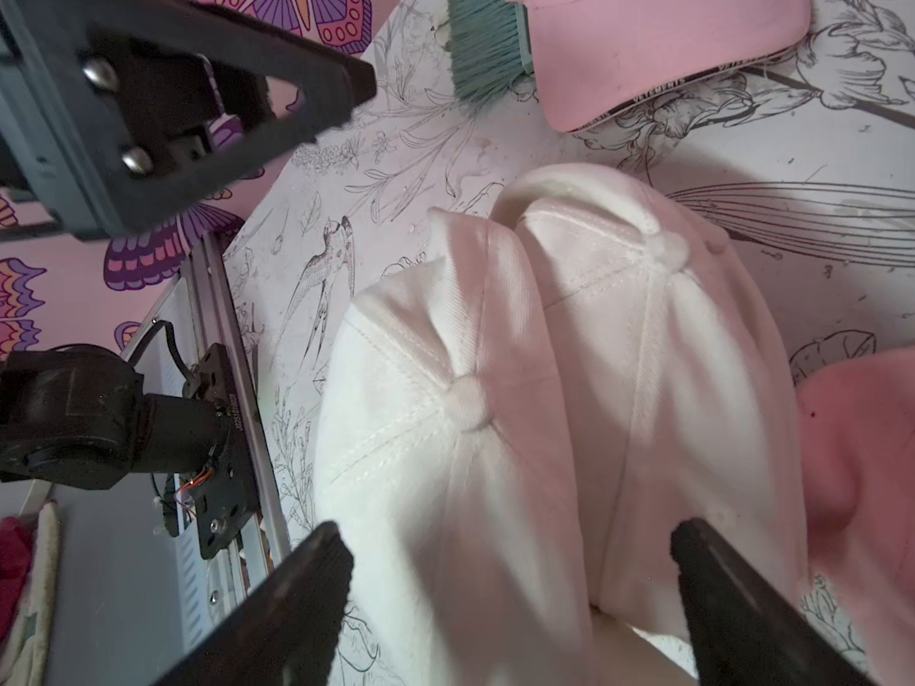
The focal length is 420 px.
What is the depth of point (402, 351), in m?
0.12
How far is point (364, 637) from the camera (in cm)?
26.1
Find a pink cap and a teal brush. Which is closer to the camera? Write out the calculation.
Pink cap: pixel (640, 16), depth ≈ 22.9 cm
Teal brush: pixel (488, 21), depth ≈ 34.5 cm
Depths: 22.9 < 34.5
Closer: pink cap
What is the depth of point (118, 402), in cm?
32.5
